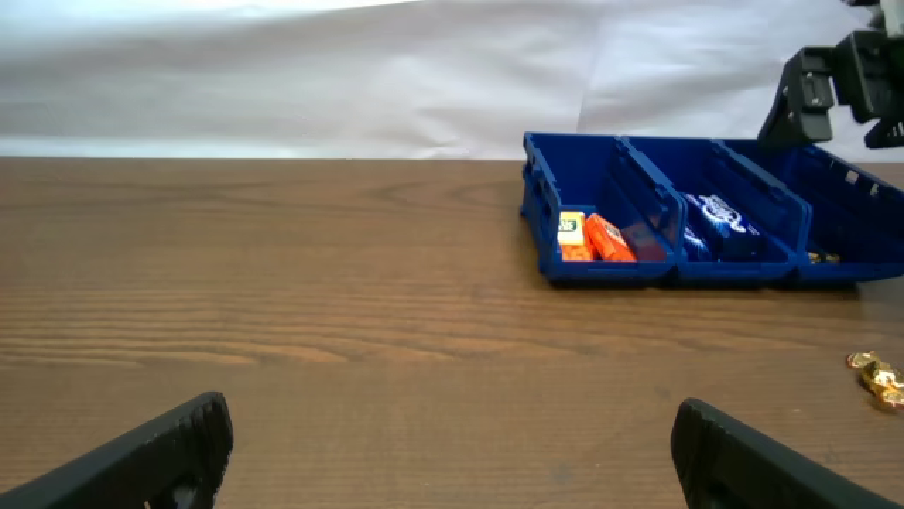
Prompt: remaining end effector advance to the blue-wrapped candy at <726, 231>? I need it in inches. Answer in JSON.
Response: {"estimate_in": 11.6}

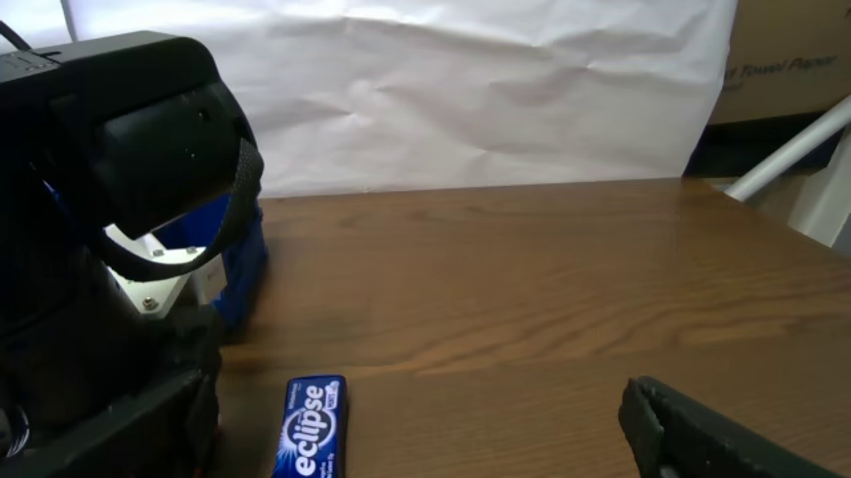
Prompt: remaining end effector advance to the blue pack at <311, 444>? I need it in inches. Answer in JSON.
Response: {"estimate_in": 3.6}

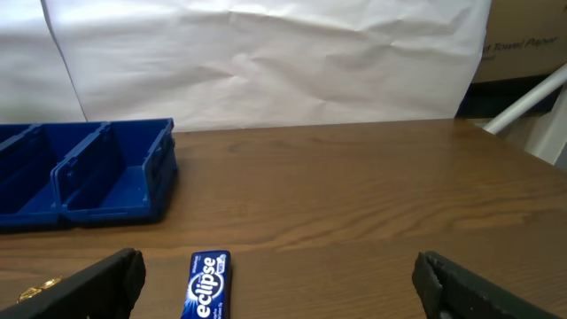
Prompt: remaining end effector advance to the blue mint box at <207, 296>? I need it in inches. Answer in JSON.
Response: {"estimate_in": 3.6}

